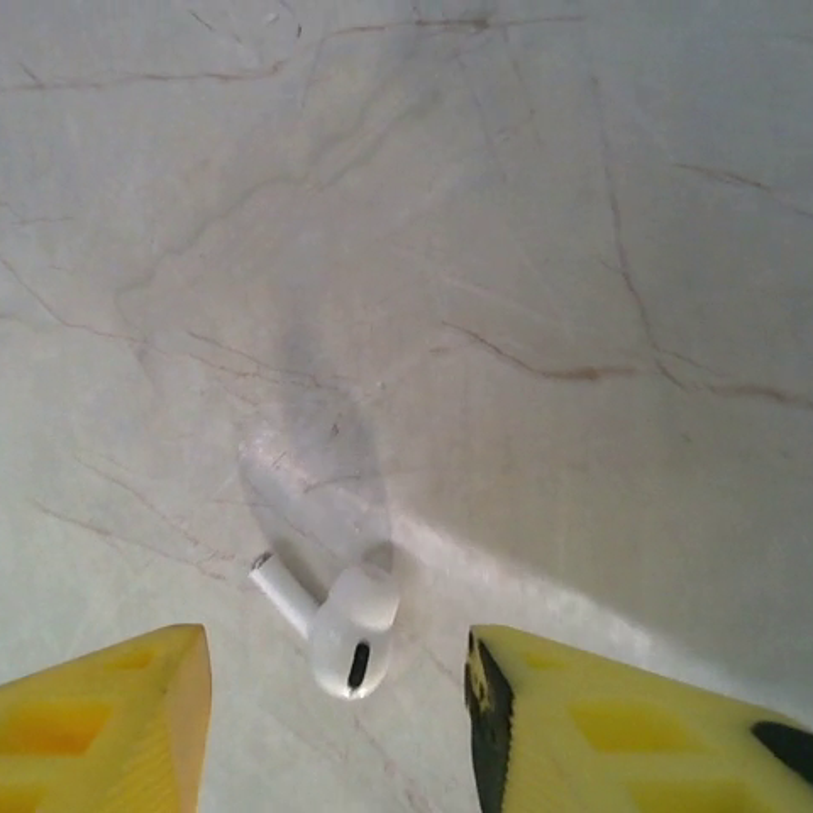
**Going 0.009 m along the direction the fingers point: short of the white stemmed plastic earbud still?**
Yes.

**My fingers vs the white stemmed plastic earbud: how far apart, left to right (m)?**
Probably 0.002 m right.

